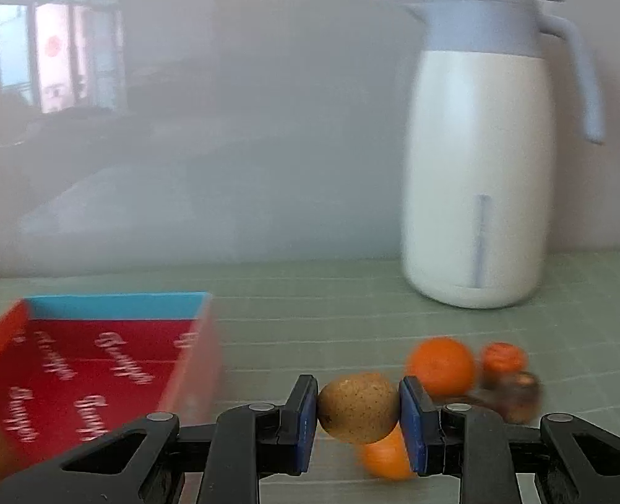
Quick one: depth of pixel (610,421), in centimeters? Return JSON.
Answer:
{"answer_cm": 22.9}
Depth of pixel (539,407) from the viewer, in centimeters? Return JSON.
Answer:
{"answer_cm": 25.2}
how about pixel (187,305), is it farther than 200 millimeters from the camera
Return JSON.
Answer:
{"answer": true}
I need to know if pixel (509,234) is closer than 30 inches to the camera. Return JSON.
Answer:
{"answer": true}
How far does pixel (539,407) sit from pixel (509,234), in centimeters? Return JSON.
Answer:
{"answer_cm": 13.9}
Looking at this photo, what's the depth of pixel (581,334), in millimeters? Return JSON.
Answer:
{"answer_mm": 317}
